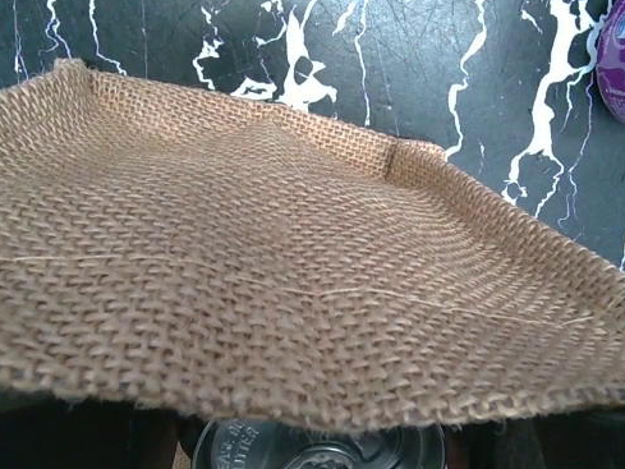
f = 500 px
Next: depth of the point at <597, 178> minus depth of the point at <206, 21>.
about 1.2 in

Could you estimate how far the point at <196, 60> is from the camera?
about 7.1 in

Give me the depth of the point at <307, 114>.
about 7.4 in

